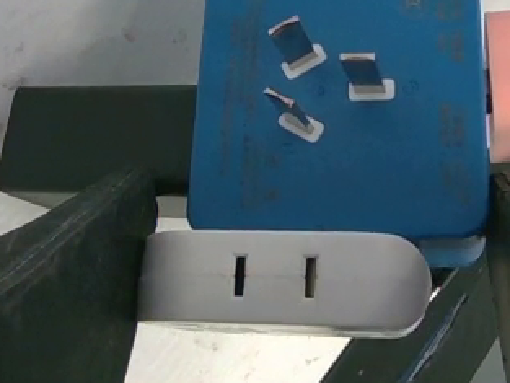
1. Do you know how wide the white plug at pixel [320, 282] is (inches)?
0.7 inches
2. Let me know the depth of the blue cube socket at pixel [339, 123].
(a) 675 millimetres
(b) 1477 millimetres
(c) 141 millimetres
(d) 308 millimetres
c
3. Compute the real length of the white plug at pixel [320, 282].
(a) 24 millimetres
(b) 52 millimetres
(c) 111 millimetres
b
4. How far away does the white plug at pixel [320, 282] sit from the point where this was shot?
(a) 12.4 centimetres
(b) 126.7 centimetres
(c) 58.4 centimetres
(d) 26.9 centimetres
a
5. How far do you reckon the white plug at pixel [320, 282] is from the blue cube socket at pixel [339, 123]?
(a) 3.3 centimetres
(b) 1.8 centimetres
a
